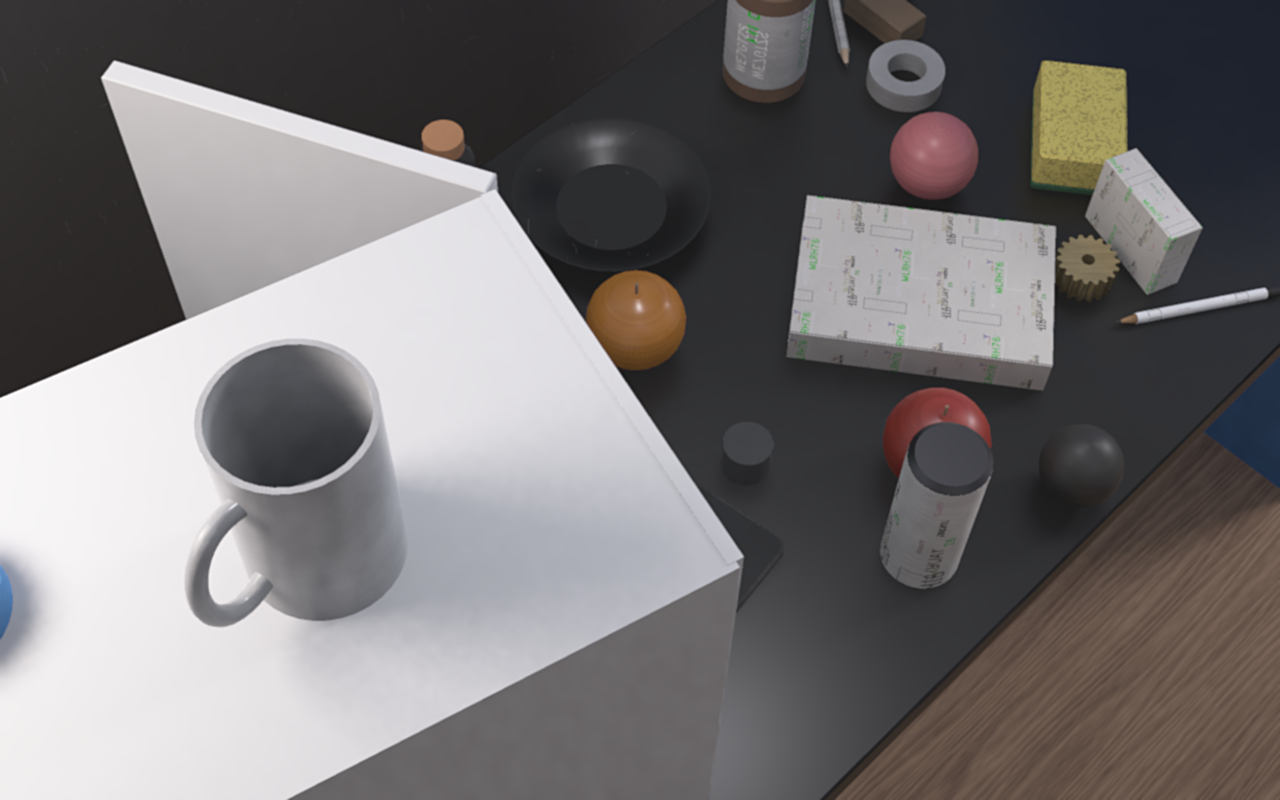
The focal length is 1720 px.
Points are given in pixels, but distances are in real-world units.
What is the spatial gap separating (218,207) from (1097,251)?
65.2 cm

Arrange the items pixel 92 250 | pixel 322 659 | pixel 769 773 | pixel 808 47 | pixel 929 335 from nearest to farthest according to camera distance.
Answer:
pixel 322 659, pixel 769 773, pixel 929 335, pixel 808 47, pixel 92 250

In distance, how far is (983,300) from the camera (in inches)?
49.20

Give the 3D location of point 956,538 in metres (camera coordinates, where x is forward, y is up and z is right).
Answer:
(1.098, -0.088, 0.202)

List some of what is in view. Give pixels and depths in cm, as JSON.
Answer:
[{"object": "book", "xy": [925, 293], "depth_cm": 125.2}, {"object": "box", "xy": [1142, 221], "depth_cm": 126.3}]

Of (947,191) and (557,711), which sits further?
(947,191)

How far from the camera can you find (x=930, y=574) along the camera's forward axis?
1134 mm

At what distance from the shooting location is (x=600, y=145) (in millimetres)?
1352

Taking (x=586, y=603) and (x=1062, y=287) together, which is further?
(x=1062, y=287)

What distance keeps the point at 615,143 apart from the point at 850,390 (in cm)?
28.2

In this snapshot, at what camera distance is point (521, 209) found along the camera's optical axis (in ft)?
4.282

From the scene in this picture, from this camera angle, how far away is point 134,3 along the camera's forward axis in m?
1.359

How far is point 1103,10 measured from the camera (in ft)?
4.782

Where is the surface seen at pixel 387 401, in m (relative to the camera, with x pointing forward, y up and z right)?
(0.833, -0.001, -0.122)

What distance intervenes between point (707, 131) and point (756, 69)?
6.2 centimetres

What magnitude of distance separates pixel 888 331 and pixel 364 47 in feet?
2.074

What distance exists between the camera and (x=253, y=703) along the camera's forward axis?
2.450 ft

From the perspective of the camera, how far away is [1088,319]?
4.202ft
